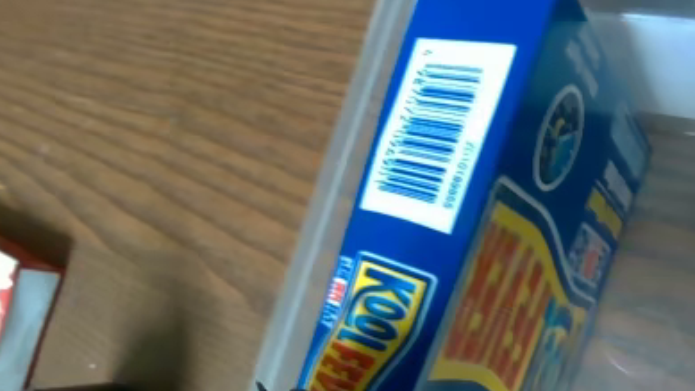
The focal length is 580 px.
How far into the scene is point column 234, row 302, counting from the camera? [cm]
23.6
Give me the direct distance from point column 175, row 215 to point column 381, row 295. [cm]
17.6
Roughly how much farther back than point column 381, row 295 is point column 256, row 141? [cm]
14.5
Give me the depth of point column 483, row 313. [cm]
11.1
